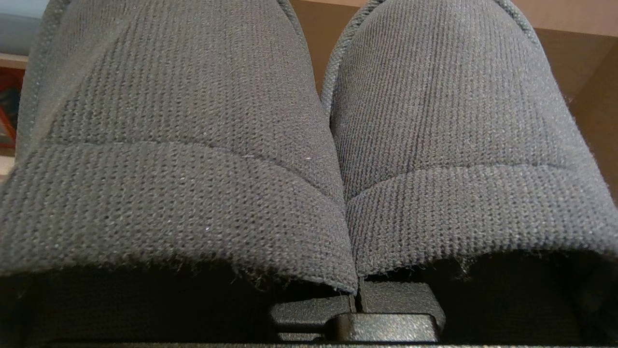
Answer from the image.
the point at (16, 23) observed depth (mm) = 607
